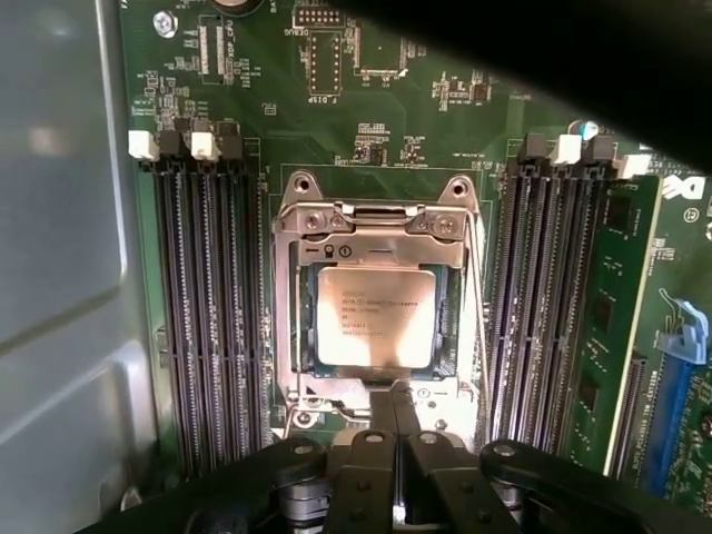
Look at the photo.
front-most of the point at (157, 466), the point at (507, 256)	the point at (507, 256)
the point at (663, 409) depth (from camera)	6.6 inches
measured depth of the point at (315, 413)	7.0 inches
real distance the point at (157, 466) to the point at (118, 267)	3.6 inches
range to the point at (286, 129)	6.0 inches
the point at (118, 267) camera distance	6.2 inches
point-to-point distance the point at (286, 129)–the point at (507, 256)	3.5 inches
